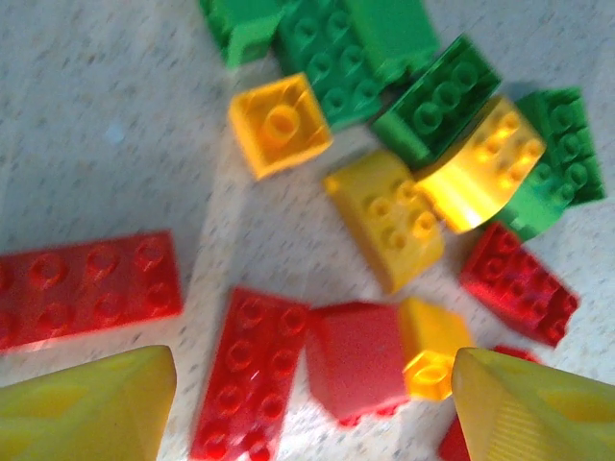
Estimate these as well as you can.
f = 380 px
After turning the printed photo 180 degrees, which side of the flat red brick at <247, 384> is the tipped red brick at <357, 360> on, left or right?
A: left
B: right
A
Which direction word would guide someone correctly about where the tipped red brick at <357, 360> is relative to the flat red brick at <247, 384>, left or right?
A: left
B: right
B
